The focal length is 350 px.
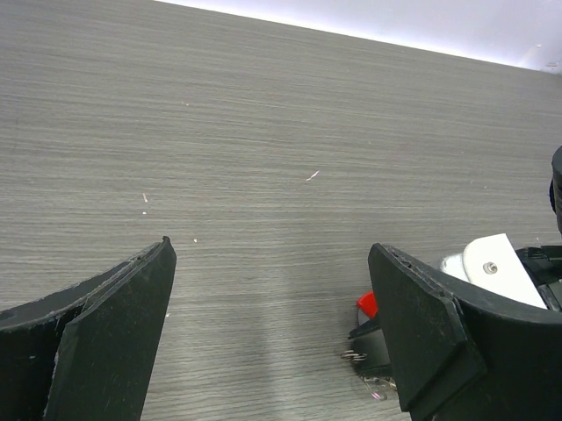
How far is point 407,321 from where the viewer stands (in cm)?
11.0

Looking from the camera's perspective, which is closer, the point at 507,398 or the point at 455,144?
the point at 507,398

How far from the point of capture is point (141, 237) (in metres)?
0.312

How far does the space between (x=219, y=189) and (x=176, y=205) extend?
0.048m

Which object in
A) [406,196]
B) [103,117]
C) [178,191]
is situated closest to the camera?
[178,191]

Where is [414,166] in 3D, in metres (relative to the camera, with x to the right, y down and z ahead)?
(0.178, -0.062, 0.461)

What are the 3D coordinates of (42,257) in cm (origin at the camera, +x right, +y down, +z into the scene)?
(-19.8, 3.7, 28.2)

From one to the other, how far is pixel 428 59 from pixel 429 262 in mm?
446

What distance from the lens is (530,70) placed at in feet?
2.390

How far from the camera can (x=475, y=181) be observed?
47.7cm

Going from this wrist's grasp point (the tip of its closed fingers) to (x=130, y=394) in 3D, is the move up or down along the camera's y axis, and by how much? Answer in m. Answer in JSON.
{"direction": "down", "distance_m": 0.037}

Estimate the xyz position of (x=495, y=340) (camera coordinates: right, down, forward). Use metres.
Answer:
(0.042, 0.025, 0.067)

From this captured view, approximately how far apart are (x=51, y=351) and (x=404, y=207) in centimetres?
39.8

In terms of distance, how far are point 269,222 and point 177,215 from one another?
9.1 centimetres

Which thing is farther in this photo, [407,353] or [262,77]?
[262,77]

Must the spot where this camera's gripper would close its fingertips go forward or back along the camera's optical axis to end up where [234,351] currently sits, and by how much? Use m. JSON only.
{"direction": "forward", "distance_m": 0.129}

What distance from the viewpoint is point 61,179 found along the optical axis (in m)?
0.324

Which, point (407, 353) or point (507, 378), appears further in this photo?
point (407, 353)

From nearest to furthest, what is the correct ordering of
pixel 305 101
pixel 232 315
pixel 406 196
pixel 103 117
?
pixel 232 315 → pixel 103 117 → pixel 406 196 → pixel 305 101

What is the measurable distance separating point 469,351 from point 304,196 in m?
0.314

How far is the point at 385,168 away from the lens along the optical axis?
0.443 meters

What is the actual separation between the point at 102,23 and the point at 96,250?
0.349 metres

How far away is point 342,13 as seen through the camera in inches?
23.69

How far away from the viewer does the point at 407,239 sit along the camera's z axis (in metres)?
0.388

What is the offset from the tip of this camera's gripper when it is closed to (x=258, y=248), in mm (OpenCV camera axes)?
(-19, 17, 186)

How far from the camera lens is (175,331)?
0.906 feet

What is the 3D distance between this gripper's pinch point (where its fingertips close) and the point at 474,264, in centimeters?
9.1
